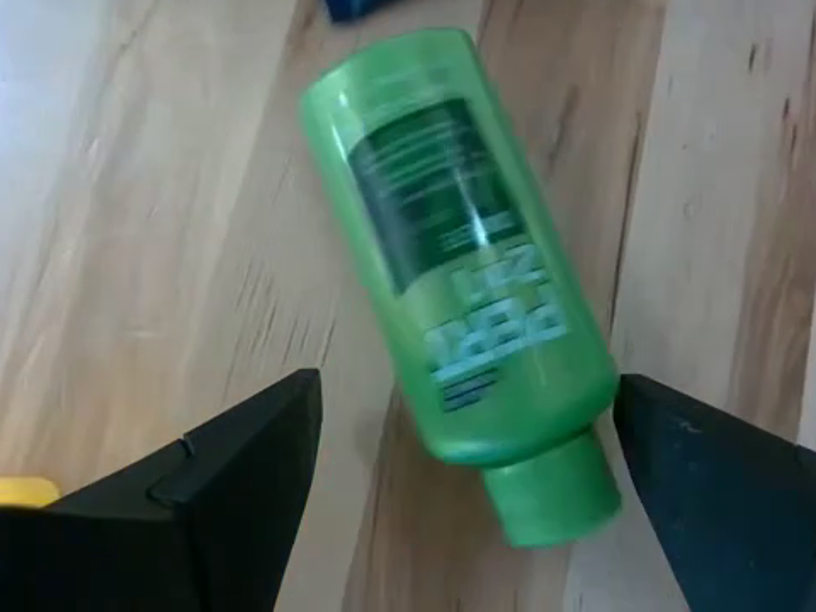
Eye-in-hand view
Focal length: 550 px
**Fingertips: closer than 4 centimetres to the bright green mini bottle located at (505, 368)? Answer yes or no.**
yes

